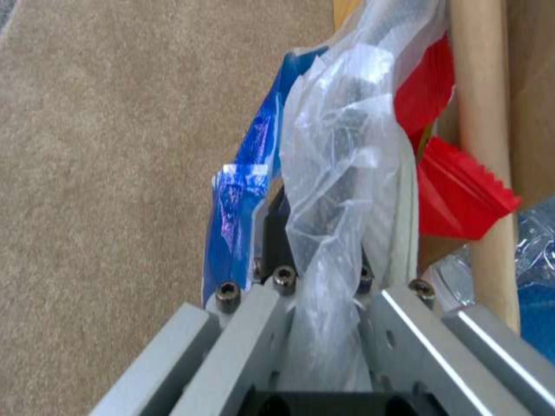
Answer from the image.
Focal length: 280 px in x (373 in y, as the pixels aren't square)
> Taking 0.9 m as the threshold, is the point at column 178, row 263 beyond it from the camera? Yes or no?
no
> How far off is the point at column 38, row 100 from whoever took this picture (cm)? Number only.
40.5
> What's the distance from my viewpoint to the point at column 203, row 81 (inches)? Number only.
18.7
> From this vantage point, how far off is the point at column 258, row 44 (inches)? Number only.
20.8
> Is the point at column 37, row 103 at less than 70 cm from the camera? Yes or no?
yes
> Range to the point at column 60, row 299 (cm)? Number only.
33.4
